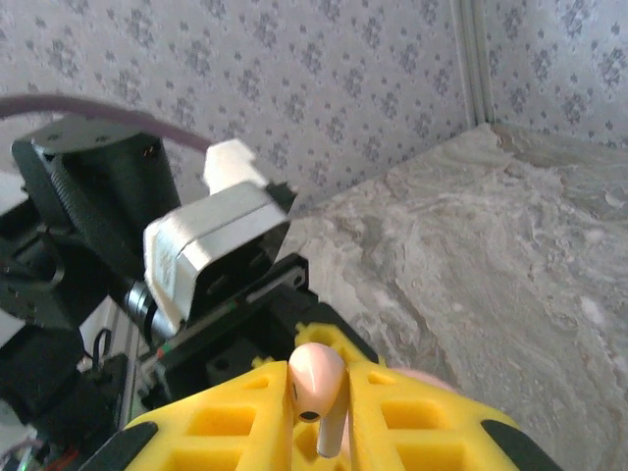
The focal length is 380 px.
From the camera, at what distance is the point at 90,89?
0.56 meters

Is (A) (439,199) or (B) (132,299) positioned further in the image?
(A) (439,199)

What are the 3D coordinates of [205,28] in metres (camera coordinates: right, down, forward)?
(-0.167, -0.315, 0.579)

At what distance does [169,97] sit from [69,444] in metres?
0.48

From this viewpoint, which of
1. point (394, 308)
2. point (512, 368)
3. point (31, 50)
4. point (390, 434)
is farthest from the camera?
point (31, 50)

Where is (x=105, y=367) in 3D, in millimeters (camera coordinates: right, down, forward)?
(-259, 162, 468)

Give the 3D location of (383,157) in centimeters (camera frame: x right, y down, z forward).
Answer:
(13.5, -15.6, 76.3)

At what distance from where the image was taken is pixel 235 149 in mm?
165

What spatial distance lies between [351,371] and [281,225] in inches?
2.59

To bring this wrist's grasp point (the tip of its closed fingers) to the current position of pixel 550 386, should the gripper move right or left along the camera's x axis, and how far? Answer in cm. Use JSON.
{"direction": "right", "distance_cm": 18.3}

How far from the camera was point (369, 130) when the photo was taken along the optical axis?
2.401 ft

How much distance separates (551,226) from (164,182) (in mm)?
430

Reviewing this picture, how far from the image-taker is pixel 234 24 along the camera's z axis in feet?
1.93

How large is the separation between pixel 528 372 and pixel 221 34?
599 mm

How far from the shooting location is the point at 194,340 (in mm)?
160

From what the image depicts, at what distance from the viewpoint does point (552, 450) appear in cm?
26.1

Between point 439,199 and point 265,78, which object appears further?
point 265,78

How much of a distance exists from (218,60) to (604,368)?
61.8cm

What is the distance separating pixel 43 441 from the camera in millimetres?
435

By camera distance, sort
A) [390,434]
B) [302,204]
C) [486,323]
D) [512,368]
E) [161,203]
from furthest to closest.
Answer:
[302,204] > [486,323] > [512,368] > [161,203] > [390,434]

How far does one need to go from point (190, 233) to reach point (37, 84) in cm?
59.0

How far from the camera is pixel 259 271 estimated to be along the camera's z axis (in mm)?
163

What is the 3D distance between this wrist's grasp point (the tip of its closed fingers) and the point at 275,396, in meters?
0.02

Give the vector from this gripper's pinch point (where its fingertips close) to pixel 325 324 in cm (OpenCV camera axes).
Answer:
(0.3, 0.5, 8.2)

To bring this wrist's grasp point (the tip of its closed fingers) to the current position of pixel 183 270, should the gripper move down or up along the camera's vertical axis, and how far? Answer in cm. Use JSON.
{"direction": "up", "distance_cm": 2.5}

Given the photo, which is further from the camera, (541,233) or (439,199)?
(439,199)

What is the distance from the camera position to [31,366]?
0.35 meters
